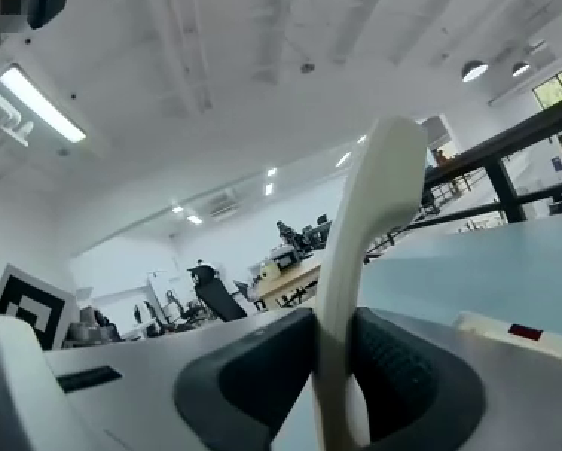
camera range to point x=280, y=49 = 2.43 metres
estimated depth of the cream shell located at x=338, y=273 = 0.10 metres
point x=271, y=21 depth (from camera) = 1.98 metres
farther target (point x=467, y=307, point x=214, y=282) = point x=214, y=282
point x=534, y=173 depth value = 2.65 metres
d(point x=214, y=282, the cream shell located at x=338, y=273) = 1.95 metres
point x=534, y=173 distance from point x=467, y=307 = 5.37 metres
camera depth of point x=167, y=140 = 2.95 metres
